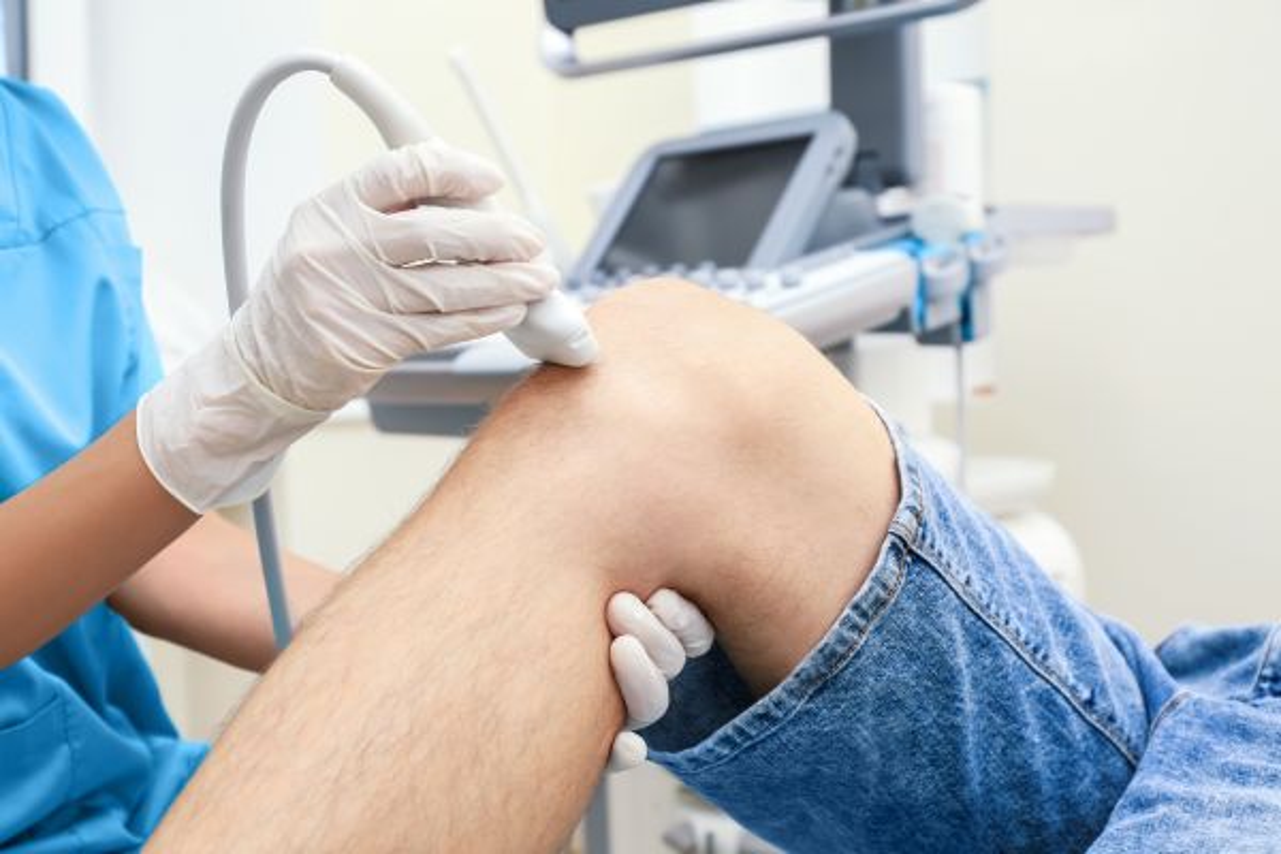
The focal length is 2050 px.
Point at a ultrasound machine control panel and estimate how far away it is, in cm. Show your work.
Position in the image: (724, 248)
Endpoints: (370, 393), (989, 244)
Size in the image = sqrt((989 - 370)^2 + (393 - 244)^2) = 637 px
Real size ≈ 44.0 cm
Depth = focal length * real size / size in the image = 2050 * 44.0 / 637 = 141.6 cm
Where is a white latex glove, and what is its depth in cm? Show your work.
Position in the image: (342, 317)
Endpoints: (154, 470), (500, 184)
Size in the image = sqrt((500 - 154)^2 + (470 - 184)^2) = 449 px
Real size ≈ 18.9 cm
Depth = focal length * real size / size in the image = 2050 * 18.9 / 449 = 86.3 cm
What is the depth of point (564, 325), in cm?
84.1
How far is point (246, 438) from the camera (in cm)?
89.8
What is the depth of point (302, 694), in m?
0.78
